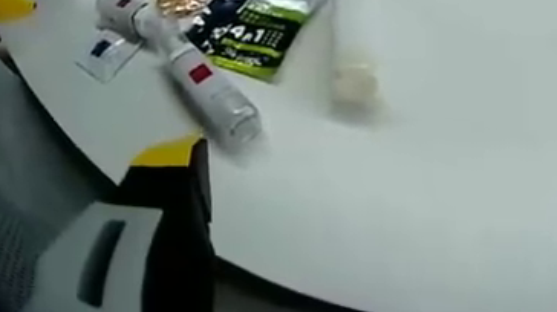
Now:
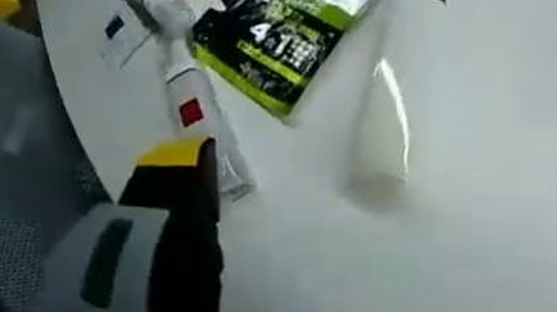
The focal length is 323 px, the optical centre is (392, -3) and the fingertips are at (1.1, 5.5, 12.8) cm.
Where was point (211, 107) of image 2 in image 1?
[217, 68]
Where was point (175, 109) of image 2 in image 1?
[183, 78]
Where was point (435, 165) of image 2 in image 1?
[393, 85]
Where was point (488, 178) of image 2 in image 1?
[438, 89]
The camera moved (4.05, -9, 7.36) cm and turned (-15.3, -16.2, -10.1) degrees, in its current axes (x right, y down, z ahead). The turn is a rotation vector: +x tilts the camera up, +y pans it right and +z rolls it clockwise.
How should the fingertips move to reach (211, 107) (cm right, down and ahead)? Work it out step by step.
Match in image 1: (217, 68)
Lens distortion: too large to triangulate
Depth by eye ≈ 16.0 cm
Right of the camera ≈ -10.6 cm
Down from the camera ≈ 6.5 cm
From the fingertips = (right, down, depth) − fingertips = (-10.6, 6.5, 16.0) − (1.1, 5.5, 12.8) = (-11.7, 1.0, 3.2) cm
Between the fingers? no
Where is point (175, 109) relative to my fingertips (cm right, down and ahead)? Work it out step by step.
Match in image 1: (183, 78)
Lens distortion: too large to triangulate
Depth by eye ≈ 15.4 cm
Right of the camera ≈ -13.1 cm
Down from the camera ≈ 6.8 cm
From the fingertips = (right, down, depth) − fingertips = (-13.1, 6.8, 15.4) − (1.1, 5.5, 12.8) = (-14.2, 1.3, 2.6) cm
Between the fingers? no
